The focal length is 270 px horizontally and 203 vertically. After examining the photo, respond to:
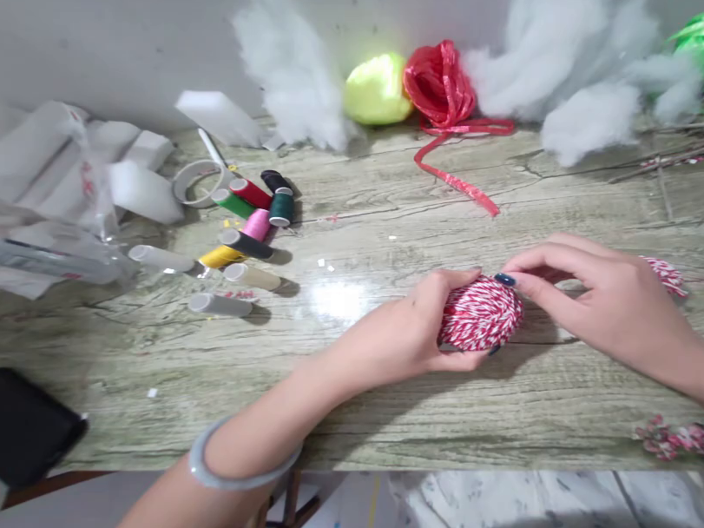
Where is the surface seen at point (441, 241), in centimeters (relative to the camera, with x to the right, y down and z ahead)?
(9.5, -3.2, 28.3)

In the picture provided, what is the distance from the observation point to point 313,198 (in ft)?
1.244

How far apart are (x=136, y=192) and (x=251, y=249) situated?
194 mm

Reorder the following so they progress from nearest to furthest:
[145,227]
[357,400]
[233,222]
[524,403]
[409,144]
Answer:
1. [524,403]
2. [357,400]
3. [409,144]
4. [233,222]
5. [145,227]

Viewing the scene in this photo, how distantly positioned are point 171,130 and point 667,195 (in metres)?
0.686

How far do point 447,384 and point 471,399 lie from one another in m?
0.025

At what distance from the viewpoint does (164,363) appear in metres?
0.344

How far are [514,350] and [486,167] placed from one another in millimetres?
274

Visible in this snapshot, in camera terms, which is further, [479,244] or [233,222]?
[233,222]

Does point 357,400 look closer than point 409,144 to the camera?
Yes

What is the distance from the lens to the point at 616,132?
20.0 cm

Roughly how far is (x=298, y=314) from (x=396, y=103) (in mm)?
348

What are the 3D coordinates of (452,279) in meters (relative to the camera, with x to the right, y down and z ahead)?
(0.067, 0.014, 0.174)

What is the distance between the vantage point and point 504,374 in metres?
0.201

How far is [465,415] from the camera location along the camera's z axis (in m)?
0.199

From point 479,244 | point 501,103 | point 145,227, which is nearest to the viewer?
point 479,244

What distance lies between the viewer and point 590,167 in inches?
9.94

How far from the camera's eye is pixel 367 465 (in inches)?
8.46

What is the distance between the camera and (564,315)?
13.2cm

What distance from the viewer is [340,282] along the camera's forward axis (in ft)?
1.008

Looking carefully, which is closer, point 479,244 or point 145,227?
point 479,244

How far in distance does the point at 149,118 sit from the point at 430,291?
591 millimetres

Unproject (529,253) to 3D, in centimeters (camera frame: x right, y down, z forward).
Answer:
(10.9, -0.9, 14.9)
